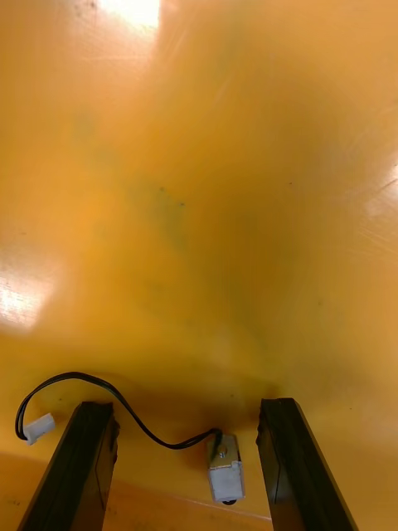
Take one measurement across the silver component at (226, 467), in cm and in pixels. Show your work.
True size ≈ 1.0 cm
Opposite edges: (208, 469), (242, 467)
Size in the image = √((242 - 208)² + (469 - 467)²) = 34 px
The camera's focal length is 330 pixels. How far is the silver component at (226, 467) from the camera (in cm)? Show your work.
Depth = focal length × true size / size in the image = 330 × 1.0 / 34 = 9.7 cm
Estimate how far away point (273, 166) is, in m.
0.069
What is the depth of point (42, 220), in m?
0.072
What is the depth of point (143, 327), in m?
0.086
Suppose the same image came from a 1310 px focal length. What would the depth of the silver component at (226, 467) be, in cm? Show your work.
Depth = focal length × true size / size in the image = 1310 × 1.0 / 34 = 38.5 cm
